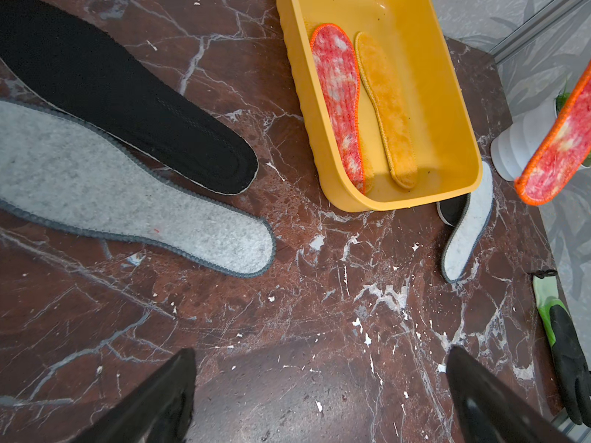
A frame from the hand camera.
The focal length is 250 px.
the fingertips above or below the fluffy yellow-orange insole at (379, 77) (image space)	below
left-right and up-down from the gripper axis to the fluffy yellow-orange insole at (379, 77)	8.6 cm to the right, 9.8 cm up
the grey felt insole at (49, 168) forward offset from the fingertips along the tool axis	12.7 cm
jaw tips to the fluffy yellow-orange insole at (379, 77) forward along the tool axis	36.2 cm
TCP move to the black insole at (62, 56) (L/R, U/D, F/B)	22.1 cm to the left, 10.9 cm up, 18.5 cm forward
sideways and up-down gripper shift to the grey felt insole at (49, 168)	21.2 cm to the left, 3.5 cm up
